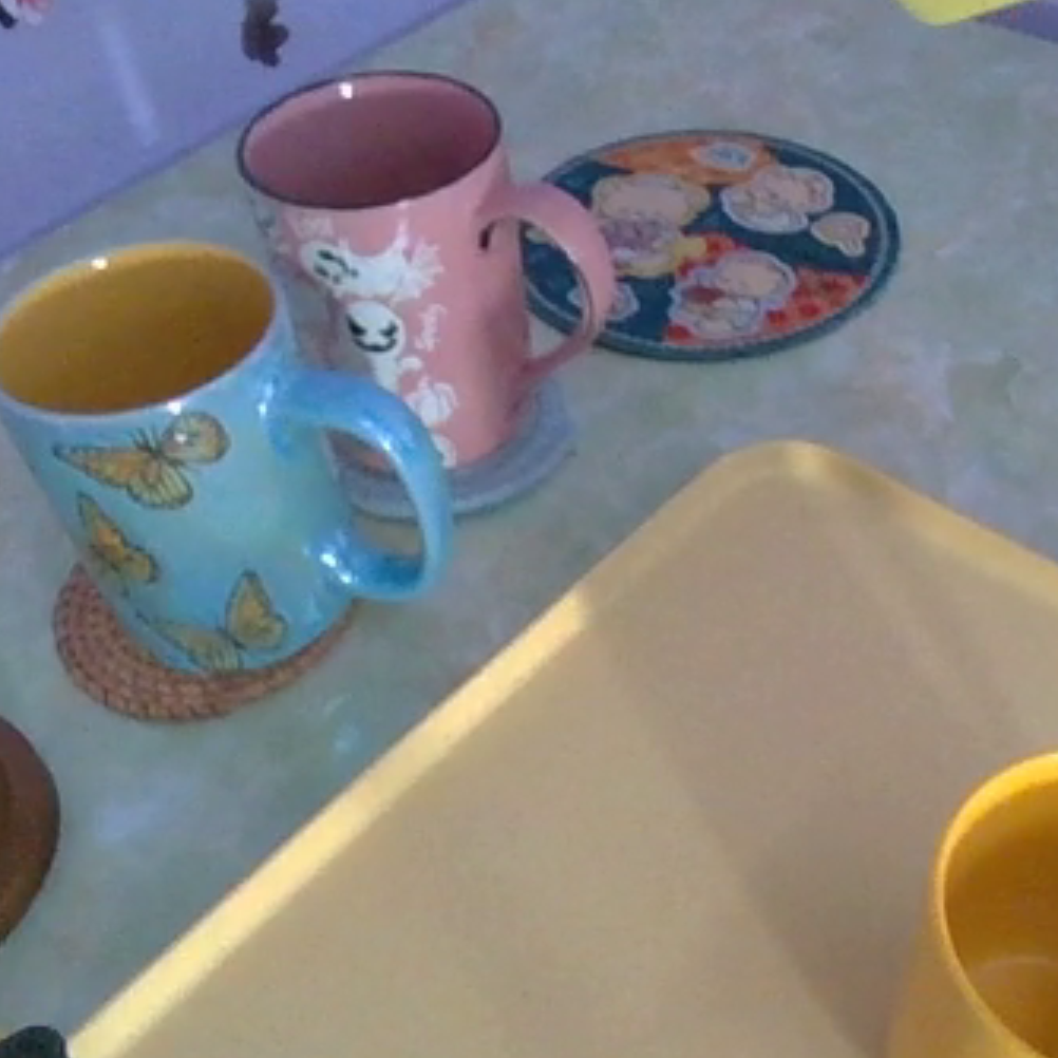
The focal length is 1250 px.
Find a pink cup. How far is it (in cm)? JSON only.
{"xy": [403, 235], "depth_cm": 39.0}
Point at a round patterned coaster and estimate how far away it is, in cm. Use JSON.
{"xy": [714, 242], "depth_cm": 57.2}
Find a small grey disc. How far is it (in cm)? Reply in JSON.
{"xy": [524, 473], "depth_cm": 47.3}
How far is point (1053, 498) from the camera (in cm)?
46.2
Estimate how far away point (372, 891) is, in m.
0.37
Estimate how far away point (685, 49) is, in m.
0.70
